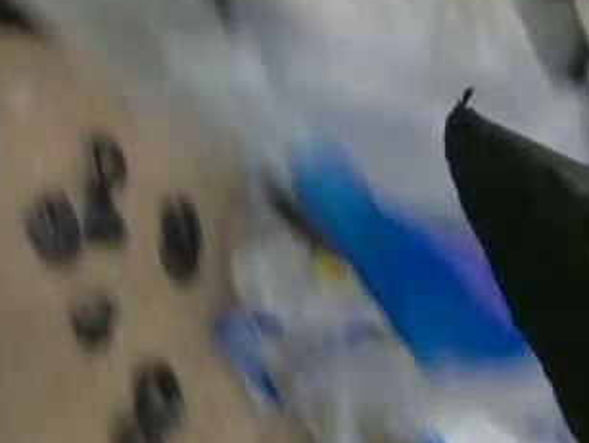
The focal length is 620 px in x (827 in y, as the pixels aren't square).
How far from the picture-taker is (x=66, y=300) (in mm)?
571

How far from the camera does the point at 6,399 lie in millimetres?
497

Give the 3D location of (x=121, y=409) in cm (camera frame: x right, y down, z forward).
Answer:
(-16.3, 13.4, 58.6)

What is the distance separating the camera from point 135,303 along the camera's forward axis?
641 millimetres

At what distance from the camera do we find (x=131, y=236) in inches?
26.04

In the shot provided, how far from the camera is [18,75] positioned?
601 millimetres

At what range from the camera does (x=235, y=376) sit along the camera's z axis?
2.361 ft

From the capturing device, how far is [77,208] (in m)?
0.614

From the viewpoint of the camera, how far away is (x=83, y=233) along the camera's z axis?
60.9 cm

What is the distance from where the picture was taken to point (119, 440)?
574 millimetres
